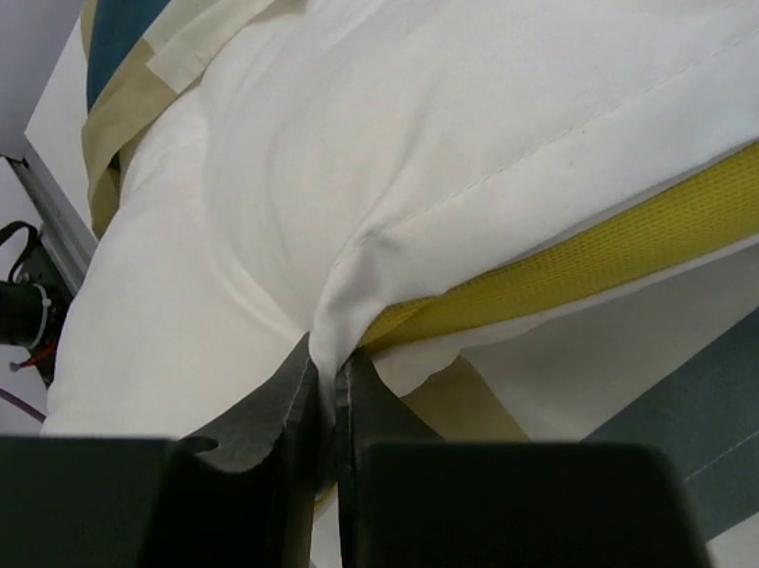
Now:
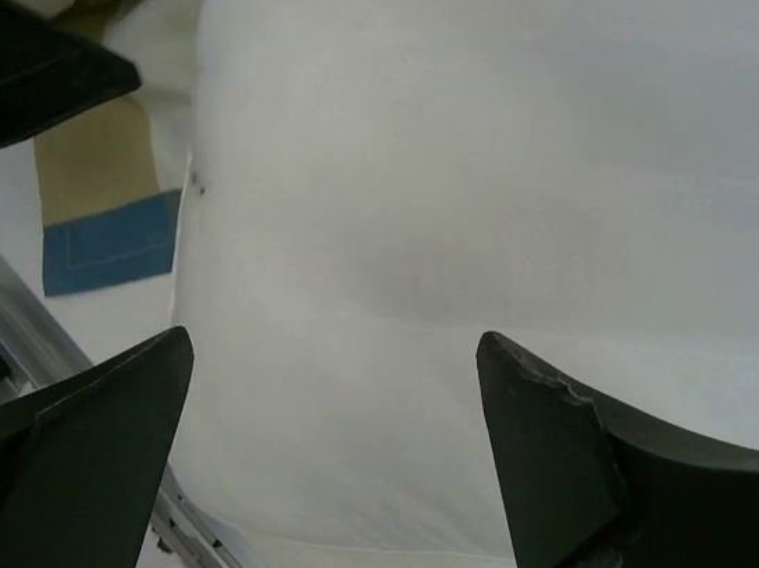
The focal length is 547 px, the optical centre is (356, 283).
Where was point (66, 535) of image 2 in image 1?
on the gripper
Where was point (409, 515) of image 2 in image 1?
hidden
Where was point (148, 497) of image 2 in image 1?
on the gripper
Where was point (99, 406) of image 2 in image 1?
on the gripper
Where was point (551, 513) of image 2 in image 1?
on the gripper
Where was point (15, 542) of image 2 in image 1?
on the gripper
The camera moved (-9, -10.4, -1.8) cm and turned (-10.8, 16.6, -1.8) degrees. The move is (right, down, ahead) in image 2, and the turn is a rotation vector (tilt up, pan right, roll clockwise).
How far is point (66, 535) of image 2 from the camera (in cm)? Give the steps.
Same point in image 1: it moves with the camera, so can't triangulate
Depth by eye: about 8.6 cm
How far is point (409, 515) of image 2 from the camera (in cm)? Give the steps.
Same point in image 1: hidden, so can't triangulate
Depth by eye: about 25.3 cm
